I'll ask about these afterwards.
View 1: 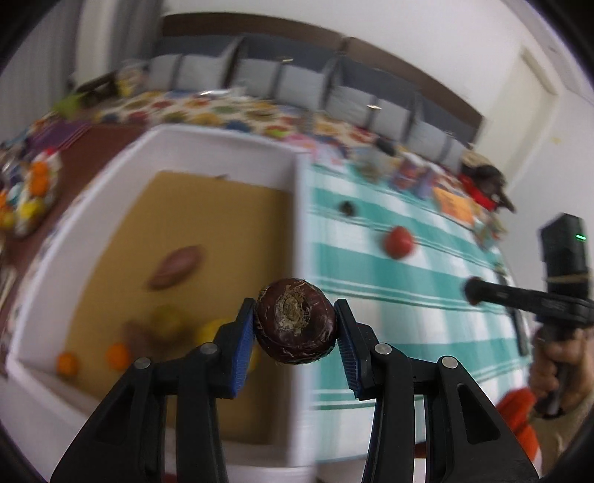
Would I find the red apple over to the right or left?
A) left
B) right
B) right
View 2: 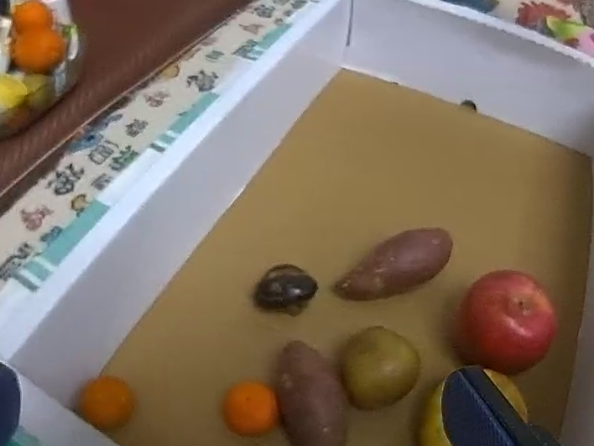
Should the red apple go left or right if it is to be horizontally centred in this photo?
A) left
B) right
A) left
